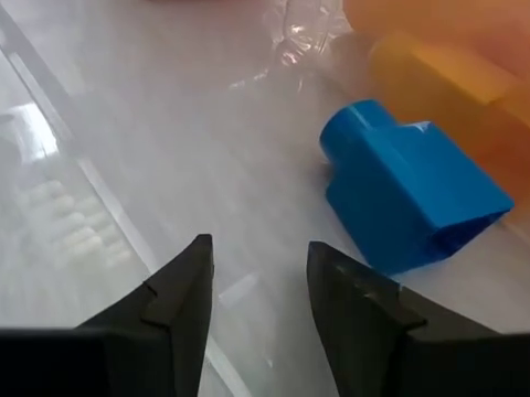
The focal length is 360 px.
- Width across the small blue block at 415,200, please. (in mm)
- about 60 millimetres
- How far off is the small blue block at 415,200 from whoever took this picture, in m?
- about 0.102 metres
